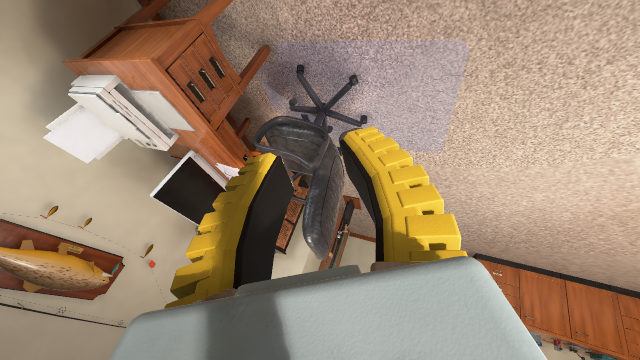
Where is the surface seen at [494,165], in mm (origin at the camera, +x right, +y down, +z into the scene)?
(1347, -112, 1883)

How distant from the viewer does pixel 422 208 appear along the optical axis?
7.6cm

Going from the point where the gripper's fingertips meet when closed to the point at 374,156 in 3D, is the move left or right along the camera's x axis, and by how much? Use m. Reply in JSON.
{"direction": "right", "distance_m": 0.026}

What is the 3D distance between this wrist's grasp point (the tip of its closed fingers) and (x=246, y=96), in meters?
2.277

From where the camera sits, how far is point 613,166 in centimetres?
154.9

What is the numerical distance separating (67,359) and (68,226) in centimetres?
90.4

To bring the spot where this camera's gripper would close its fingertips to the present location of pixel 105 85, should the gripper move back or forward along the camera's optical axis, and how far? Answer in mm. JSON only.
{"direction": "forward", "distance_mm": 968}

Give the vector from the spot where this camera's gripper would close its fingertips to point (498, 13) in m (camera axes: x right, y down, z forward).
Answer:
(0.808, -0.743, 0.961)

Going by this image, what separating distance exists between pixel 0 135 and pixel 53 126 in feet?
0.796

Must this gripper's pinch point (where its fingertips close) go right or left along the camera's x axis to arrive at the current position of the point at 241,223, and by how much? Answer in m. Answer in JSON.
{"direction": "left", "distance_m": 0.028}

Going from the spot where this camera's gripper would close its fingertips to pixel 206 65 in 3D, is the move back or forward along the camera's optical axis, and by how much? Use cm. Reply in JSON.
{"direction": "forward", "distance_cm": 108.4}

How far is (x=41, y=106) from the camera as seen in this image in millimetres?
1302

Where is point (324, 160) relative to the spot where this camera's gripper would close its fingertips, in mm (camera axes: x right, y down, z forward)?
(26, -94, 1135)

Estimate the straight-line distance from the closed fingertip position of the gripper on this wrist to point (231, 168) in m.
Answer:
1.612

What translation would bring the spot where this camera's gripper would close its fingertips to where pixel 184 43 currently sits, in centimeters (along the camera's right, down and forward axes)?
(-61.1, -61.0, 96.5)

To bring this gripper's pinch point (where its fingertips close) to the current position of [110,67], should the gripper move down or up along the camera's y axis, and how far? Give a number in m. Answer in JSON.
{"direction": "up", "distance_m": 0.500}

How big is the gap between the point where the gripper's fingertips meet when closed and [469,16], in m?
1.444

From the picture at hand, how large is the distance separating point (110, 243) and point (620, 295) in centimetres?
498.8

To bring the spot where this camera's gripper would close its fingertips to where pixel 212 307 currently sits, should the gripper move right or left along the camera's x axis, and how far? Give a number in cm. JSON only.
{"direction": "left", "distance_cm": 2.1}

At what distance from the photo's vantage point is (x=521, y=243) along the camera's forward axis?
8.964 feet
